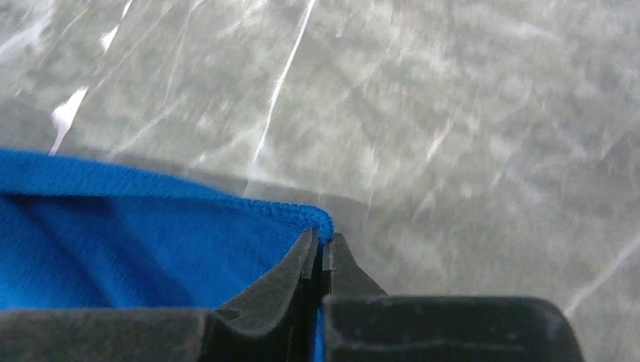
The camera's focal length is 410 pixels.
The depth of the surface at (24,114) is 18 cm.
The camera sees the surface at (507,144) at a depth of 14 cm.
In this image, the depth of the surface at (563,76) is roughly 14 cm.
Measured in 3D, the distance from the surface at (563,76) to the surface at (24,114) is 22 cm.
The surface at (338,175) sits 16 cm from the camera.
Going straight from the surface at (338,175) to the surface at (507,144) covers 6 cm.
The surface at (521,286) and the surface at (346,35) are 11 cm apart.
